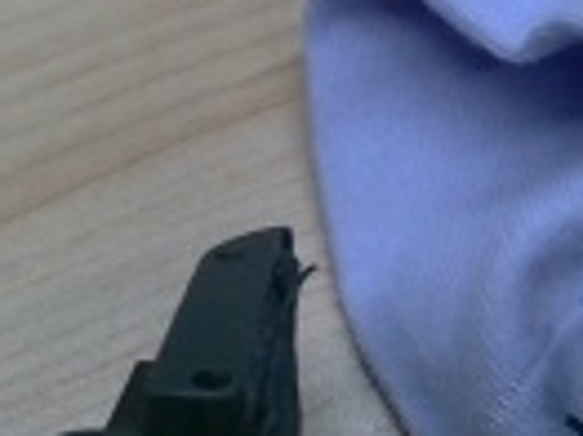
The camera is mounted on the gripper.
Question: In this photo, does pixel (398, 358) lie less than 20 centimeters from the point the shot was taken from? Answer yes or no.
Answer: Yes.

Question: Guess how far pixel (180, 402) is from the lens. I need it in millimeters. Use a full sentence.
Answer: The camera is separated from pixel (180, 402) by 72 millimeters.

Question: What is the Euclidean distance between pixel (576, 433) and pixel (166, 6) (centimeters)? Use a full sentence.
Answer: The actual distance between pixel (576, 433) and pixel (166, 6) is close to 8.9 centimeters.

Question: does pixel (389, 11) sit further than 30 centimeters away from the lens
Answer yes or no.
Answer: No.

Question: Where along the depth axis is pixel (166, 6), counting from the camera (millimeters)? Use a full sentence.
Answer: Along the camera's viewing axis, pixel (166, 6) is 149 millimeters out.

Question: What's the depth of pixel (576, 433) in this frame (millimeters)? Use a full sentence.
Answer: Relative to the camera, pixel (576, 433) sits at a depth of 98 millimeters.

